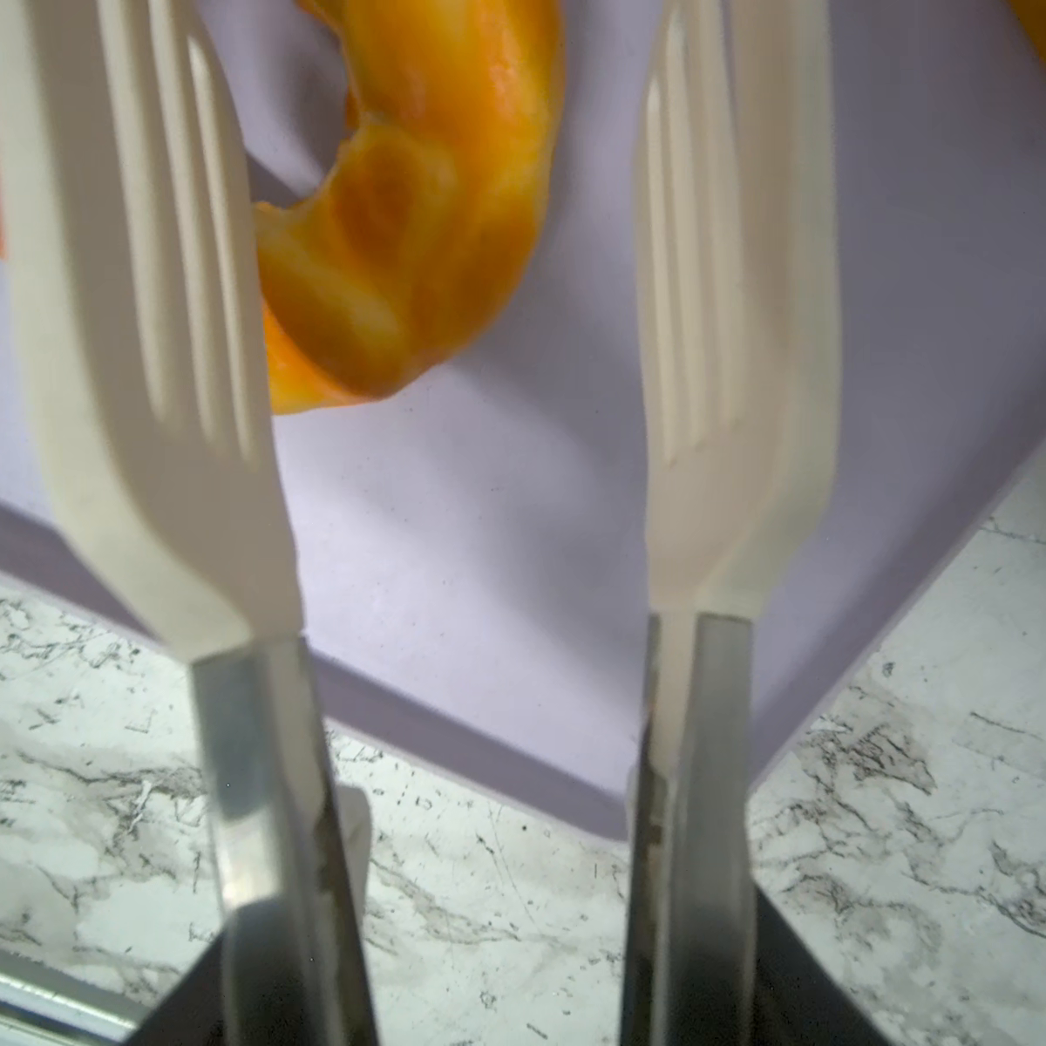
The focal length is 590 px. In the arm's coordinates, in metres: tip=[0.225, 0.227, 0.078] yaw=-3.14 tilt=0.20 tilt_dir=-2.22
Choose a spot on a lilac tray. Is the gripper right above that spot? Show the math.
Lilac tray: at (1028, 220)
Spot straight below the gripper: (477, 631)
Error right in the image ≈ 0.128 m
Error up in the image ≈ 0.094 m
Image right, in the arm's axes = (cos(yaw), sin(yaw)) = (cos(-3.14), sin(-3.14)) = (-1.000, -0.002)
Image up, in the arm's axes = (-sin(yaw), cos(yaw)) = (0.002, -1.000)
Move = error right * image right + error up * image up = 0.128 * (-1.000, -0.002) + 0.094 * (0.002, -1.000) = (-0.128, -0.094) m
New position = tip + move = (0.225, 0.227) + (-0.128, -0.094) = (0.097, 0.133) m
Distance to move = sqrt((-0.128)^2 + (-0.094)^2) = 0.159 m
Lined up (within 0.02 m)? 0.159 >= 0.02, so no
